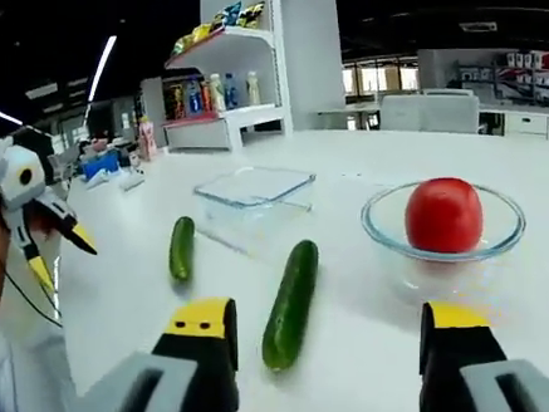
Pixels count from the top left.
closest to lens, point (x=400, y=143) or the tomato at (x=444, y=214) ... tomato at (x=444, y=214)
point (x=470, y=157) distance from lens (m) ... 0.52
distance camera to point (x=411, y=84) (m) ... 4.72
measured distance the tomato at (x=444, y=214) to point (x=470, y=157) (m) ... 0.53
